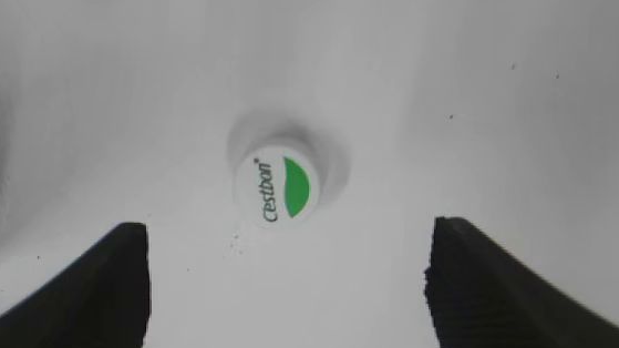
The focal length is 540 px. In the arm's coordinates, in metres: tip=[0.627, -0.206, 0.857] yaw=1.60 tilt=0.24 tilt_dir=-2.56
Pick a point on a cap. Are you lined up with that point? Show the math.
Cap: pixel (277, 186)
Where the gripper would land: (312, 175)
Error right in the image ≈ -0.013 m
Error up in the image ≈ -0.006 m
Image right, in the arm's axes = (cos(yaw), sin(yaw)) = (cos(1.60), sin(1.60)) = (-0.029, 1.000)
Image up, in the arm's axes = (-sin(yaw), cos(yaw)) = (-1.000, -0.029)
Move = error right × image right + error up × image up = -0.013 × (-0.029, 1.000) + (-0.006) × (-1.000, -0.029) = (0.006, -0.013) m
New position = tip + move = (0.627, -0.206) + (0.006, -0.013) = (0.633, -0.219) m
Length of the move = √(0.006² + (-0.013)²) = 0.014 m
Lined up (within 0.02 m)? 0.014 < 0.02, so yes
